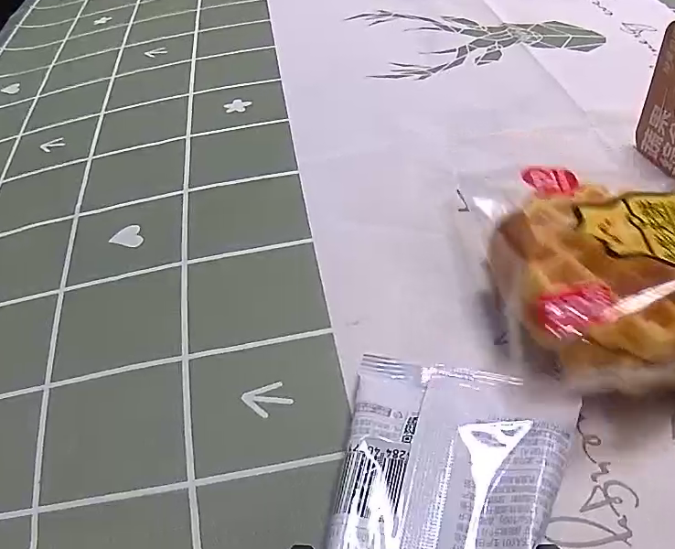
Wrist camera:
Depth check: is the spot at (x=245, y=371) in front of the spot at (x=108, y=59) from the camera's point of view?
Answer:
Yes
What's the depth of the spot at (x=62, y=12) in this frame? Give it in inches. Round it. Tell me briefly.
Answer:
20 in.
In this picture, how far from the camera is the spot at (x=232, y=396)? Give it in inches. Round it. Tell me briefly.
Answer:
Estimated at 8 in.
Which object lies further away from the lens, the spot at (x=110, y=245) or the spot at (x=495, y=294)? Answer in a sentence.
Answer:
That would be the spot at (x=110, y=245).
How far is the spot at (x=232, y=396) away from the spot at (x=495, y=294)? Give it in inches. Round it. Answer in a sentence.
Answer:
The distance is about 4 in.
In this picture, how far from the camera is the spot at (x=141, y=249)? Give it in inches. Round it. Tell me briefly.
Answer:
10 in.
I'd like to know the distance between the spot at (x=108, y=59) and the spot at (x=141, y=249). Give it in inches. Round it. Tell me briefly.
Answer:
Around 8 in, point to point.
